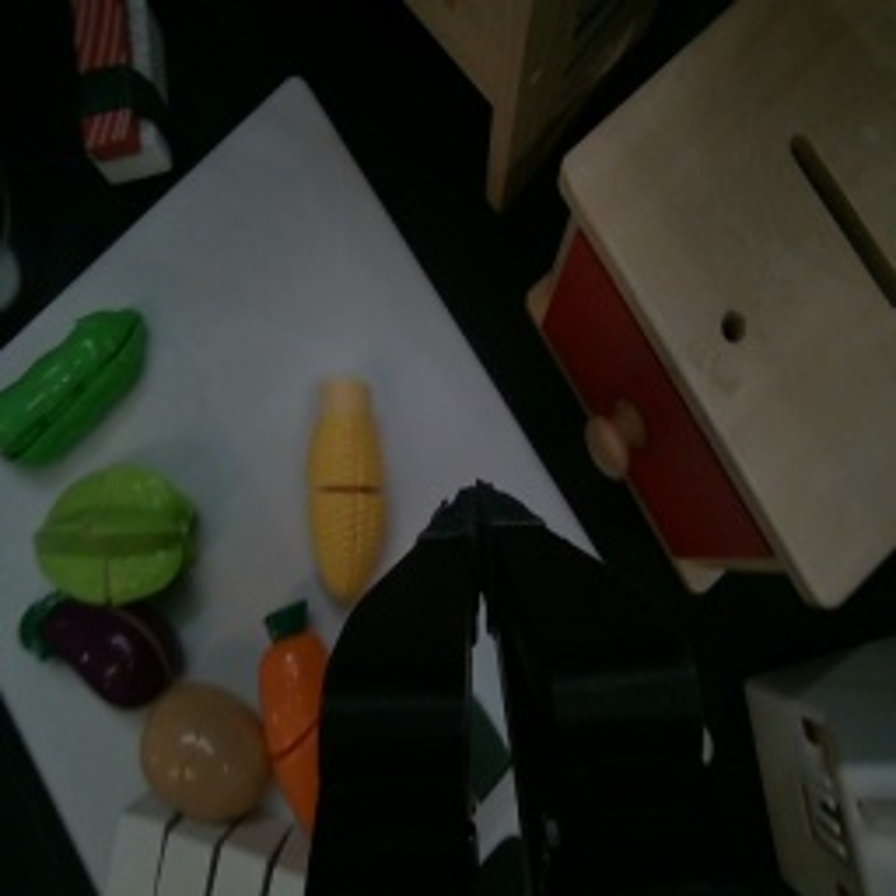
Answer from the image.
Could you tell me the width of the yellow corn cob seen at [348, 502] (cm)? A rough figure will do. That'd be about 3 cm.
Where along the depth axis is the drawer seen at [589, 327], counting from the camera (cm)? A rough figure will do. It's 25 cm away.
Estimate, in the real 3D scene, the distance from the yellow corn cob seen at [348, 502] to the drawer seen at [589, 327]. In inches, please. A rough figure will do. Around 5 in.
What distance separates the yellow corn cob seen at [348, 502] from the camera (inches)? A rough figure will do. 10 in, roughly.
